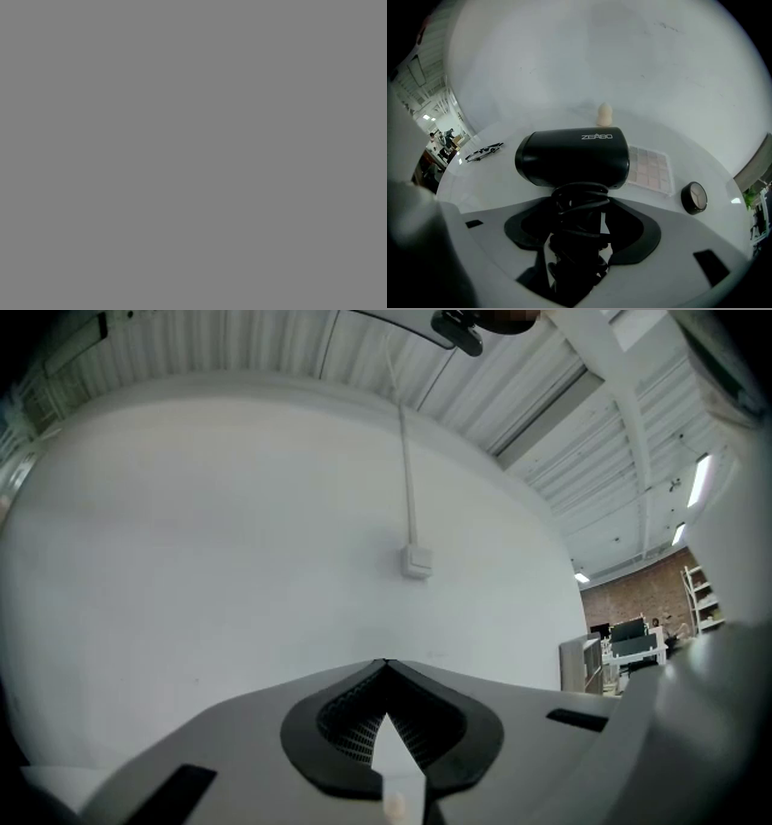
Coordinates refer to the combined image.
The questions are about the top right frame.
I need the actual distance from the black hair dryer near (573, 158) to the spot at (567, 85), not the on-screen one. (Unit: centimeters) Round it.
37
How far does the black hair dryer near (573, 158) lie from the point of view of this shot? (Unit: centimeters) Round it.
9
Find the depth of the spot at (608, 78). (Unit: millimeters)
255
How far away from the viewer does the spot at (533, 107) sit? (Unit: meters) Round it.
0.46
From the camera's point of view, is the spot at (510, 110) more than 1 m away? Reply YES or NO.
NO.
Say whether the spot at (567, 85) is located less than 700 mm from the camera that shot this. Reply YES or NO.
YES.
